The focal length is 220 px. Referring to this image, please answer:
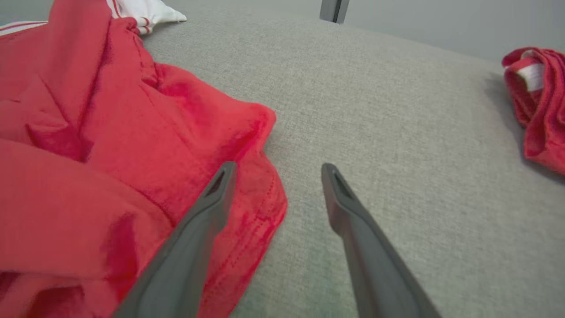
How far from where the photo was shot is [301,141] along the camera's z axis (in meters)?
0.148

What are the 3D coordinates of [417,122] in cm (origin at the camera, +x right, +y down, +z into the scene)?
(10.6, -2.7, 16.7)

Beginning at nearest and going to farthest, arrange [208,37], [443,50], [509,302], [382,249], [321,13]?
[382,249], [509,302], [208,37], [443,50], [321,13]

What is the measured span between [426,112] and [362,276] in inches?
6.38

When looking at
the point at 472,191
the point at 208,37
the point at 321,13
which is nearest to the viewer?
the point at 472,191

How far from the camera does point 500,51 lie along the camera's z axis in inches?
17.37

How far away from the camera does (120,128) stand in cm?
12.1

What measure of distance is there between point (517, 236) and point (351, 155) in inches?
4.20

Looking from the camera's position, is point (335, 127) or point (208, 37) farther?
point (208, 37)

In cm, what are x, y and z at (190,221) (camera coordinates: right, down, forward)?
(-3.1, 2.1, 7.3)

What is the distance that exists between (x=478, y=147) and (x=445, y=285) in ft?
0.356

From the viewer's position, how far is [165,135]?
0.404 ft

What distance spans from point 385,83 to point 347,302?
0.176m

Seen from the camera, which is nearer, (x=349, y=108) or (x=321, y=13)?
(x=349, y=108)

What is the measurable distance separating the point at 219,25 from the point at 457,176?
0.884 feet

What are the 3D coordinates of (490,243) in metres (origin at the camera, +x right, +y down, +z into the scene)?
(0.118, 0.049, 0.117)

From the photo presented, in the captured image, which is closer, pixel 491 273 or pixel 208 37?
pixel 491 273

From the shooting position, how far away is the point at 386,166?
141 millimetres

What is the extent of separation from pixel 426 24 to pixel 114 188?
2.019ft

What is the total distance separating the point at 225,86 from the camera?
0.578 feet

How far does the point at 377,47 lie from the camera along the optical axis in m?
0.241

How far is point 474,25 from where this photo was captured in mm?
427

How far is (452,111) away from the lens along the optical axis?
178 millimetres
